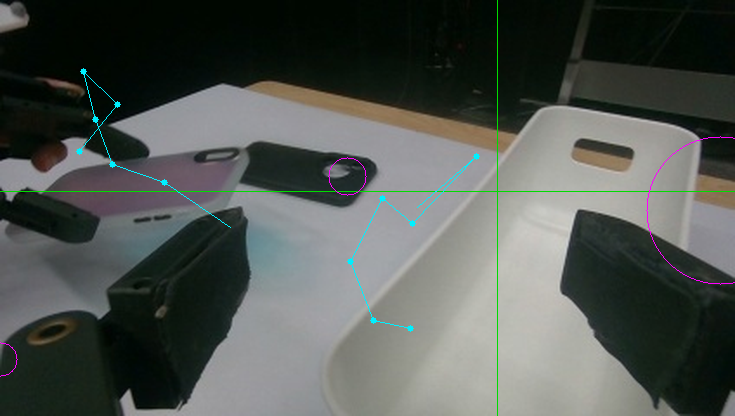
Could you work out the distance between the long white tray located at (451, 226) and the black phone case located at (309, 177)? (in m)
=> 0.226 m.
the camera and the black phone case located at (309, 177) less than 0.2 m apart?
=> No.
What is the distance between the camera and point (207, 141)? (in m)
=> 0.485 m.
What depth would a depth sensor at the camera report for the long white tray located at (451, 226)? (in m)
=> 0.185 m.
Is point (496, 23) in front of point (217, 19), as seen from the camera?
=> No.
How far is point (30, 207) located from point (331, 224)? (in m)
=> 0.203 m.
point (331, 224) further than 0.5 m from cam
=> No.
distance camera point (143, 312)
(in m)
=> 0.061 m.
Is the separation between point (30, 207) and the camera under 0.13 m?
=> No.
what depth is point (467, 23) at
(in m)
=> 1.927 m.
